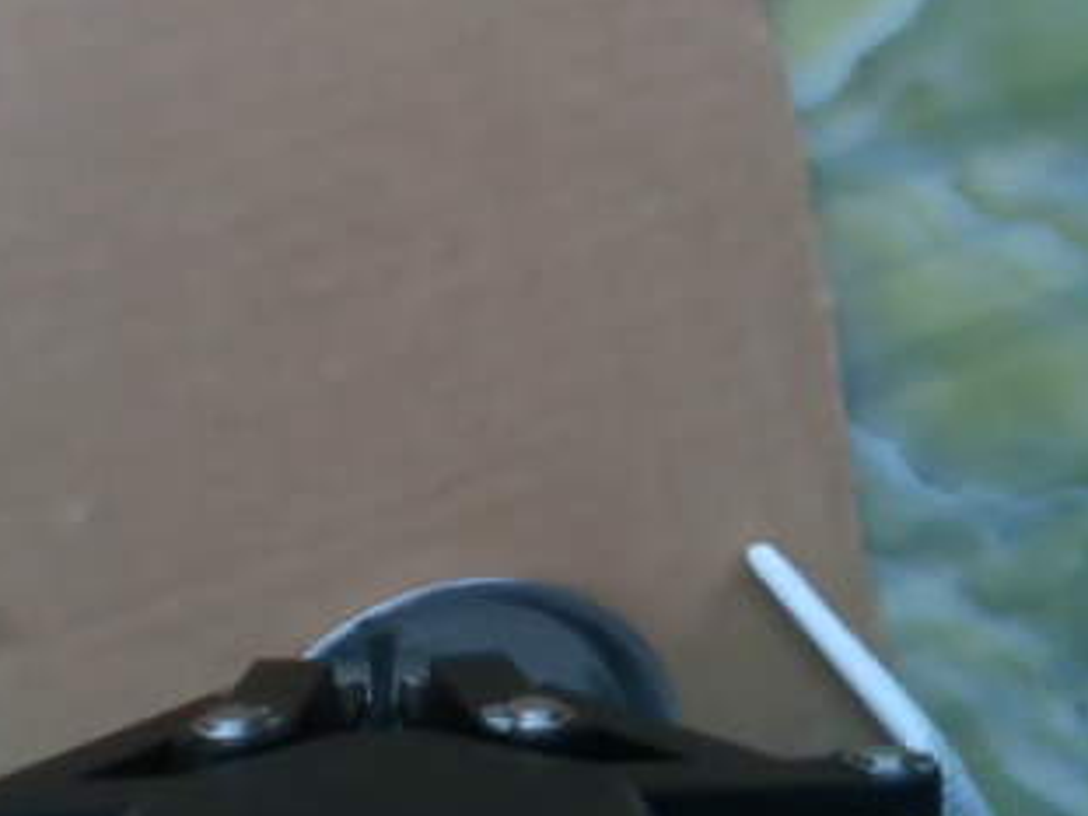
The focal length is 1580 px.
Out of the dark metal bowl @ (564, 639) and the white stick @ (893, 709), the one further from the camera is the dark metal bowl.
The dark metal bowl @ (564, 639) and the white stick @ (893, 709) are 2.3 inches apart.
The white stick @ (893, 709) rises 2.2 inches from the tabletop.
